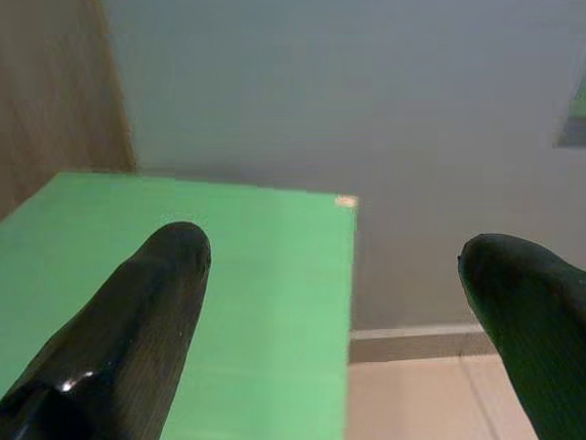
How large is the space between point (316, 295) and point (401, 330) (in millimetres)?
550

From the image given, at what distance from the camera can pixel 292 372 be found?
0.36 m

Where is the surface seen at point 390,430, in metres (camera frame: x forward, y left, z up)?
(0.829, -0.196, -0.422)

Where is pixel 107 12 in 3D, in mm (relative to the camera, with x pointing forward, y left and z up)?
(502, 223, 249)

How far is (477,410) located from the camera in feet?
2.81

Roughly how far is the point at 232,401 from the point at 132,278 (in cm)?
30.1

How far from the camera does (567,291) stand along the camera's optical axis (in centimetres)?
6.8

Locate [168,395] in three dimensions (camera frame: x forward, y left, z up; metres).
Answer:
(0.079, 0.023, -0.033)

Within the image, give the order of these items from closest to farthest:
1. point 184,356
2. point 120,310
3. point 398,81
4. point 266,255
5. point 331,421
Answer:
point 120,310
point 184,356
point 331,421
point 266,255
point 398,81

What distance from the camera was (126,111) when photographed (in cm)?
57.9

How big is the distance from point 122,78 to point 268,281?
0.34m

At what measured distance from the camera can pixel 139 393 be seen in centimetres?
6.5

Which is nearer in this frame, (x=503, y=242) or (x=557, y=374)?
(x=557, y=374)

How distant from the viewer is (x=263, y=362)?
369 millimetres

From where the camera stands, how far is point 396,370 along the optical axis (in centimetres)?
92.2

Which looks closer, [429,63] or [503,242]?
[503,242]

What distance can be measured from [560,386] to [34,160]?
2.953ft

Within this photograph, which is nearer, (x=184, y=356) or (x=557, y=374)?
(x=557, y=374)

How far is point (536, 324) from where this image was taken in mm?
72

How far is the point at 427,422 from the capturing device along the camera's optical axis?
33.13 inches

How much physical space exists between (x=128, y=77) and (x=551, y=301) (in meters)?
0.58

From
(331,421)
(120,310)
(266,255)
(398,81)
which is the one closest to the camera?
(120,310)

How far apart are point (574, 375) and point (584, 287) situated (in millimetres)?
15
